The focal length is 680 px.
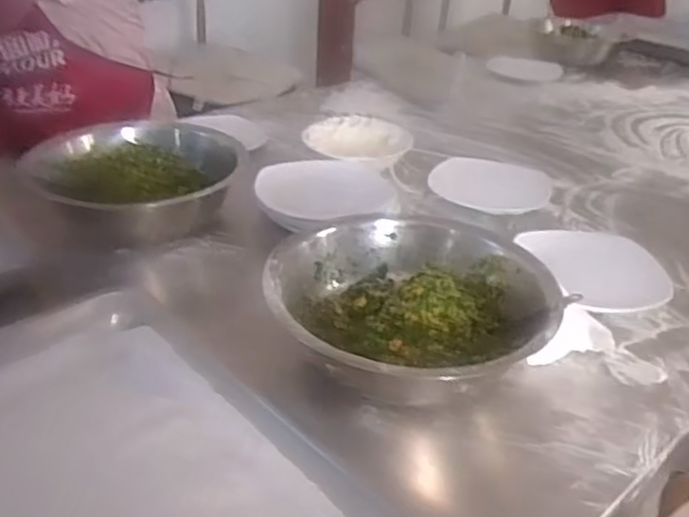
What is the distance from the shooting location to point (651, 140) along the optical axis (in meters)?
1.328

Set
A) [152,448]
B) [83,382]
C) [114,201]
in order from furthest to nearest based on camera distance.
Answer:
[114,201] → [83,382] → [152,448]

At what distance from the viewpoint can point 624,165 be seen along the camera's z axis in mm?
1189

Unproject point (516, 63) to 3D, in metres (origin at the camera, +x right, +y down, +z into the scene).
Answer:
(0.410, -0.464, 1.615)

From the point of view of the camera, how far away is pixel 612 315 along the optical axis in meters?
0.783

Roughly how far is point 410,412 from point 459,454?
2.46 inches

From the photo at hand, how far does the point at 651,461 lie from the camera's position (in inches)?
23.23

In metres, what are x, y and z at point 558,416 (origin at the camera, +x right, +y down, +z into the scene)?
(0.198, 0.146, 0.626)

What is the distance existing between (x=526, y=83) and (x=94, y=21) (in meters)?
0.928

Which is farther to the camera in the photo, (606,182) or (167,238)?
(606,182)

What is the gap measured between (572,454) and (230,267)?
46.3cm

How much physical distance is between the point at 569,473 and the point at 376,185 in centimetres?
54.0

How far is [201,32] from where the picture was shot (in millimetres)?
2221

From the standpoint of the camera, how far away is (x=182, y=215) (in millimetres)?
880

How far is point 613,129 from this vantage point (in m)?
1.357

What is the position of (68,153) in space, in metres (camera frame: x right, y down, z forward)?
(-0.374, -0.142, 0.917)

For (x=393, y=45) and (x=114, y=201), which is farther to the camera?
(x=393, y=45)

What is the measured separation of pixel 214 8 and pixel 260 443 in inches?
85.27

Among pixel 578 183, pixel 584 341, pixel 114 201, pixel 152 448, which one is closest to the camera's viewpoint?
pixel 152 448

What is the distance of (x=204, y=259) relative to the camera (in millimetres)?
855

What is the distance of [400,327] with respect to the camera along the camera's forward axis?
0.661 meters

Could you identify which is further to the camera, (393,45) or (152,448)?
(393,45)

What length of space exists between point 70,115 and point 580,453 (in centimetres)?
115.7
